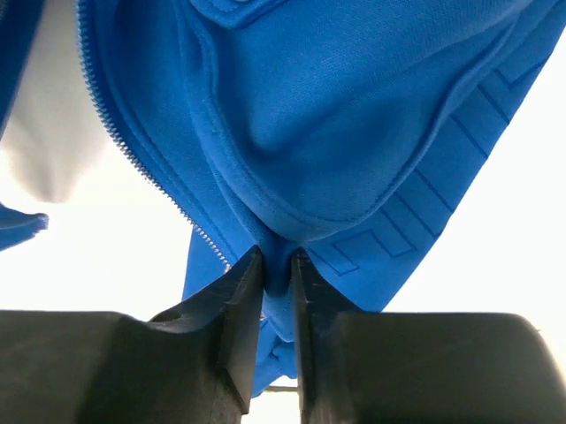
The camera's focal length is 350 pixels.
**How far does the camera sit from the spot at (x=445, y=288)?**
24.6cm

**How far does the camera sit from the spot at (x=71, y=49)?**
19.0cm

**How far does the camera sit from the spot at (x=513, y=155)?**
20.1cm

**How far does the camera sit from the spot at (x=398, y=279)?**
20.4cm

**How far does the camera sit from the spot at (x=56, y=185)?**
23.3cm

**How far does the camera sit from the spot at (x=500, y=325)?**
3.4cm

